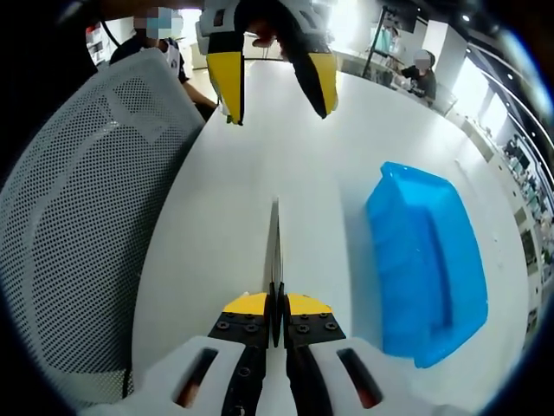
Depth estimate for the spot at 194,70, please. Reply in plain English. 100.2 inches from the camera.
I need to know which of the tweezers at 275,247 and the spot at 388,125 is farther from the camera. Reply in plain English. The spot at 388,125 is more distant.
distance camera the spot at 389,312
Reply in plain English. The depth is 4.3 inches.
